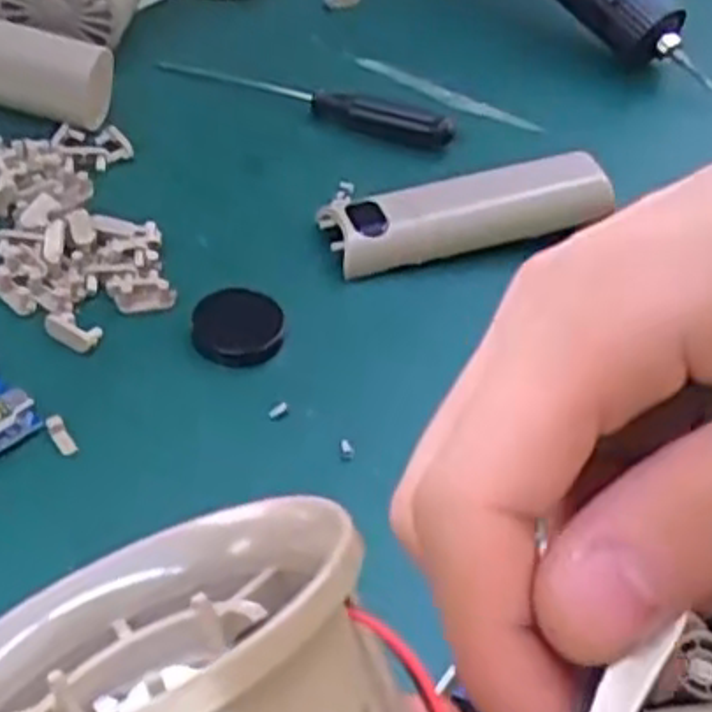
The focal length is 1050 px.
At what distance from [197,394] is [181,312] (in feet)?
0.12

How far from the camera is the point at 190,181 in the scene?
15.23 inches

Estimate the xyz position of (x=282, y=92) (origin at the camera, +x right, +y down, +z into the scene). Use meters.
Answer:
(-0.031, -0.111, 0.437)

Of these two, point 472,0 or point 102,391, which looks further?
point 472,0

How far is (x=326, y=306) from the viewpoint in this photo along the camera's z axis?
0.35 m

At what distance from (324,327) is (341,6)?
22.7cm

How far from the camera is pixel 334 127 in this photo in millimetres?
433

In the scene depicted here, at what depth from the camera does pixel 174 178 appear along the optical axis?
391 millimetres

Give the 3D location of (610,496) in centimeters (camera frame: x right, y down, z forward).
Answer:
(3.7, 2.1, 15.8)

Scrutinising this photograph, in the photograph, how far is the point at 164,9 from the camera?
0.49 metres

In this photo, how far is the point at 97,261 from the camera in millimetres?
352

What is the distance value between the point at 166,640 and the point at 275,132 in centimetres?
31.3

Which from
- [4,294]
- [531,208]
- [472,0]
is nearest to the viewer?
[4,294]

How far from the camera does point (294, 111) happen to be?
43.4cm

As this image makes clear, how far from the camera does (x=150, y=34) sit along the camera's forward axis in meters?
0.47

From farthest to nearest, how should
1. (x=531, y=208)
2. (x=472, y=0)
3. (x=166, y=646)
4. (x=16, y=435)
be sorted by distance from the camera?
(x=472, y=0) > (x=531, y=208) > (x=16, y=435) > (x=166, y=646)

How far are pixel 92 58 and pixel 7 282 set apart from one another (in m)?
0.10

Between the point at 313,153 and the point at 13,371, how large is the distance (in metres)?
0.16

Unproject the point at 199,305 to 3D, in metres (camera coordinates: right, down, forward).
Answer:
(-0.052, -0.017, 0.346)

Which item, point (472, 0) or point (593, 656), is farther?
point (472, 0)

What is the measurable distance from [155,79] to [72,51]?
0.05m

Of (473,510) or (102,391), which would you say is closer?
(473,510)

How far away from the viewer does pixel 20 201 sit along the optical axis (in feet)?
1.21
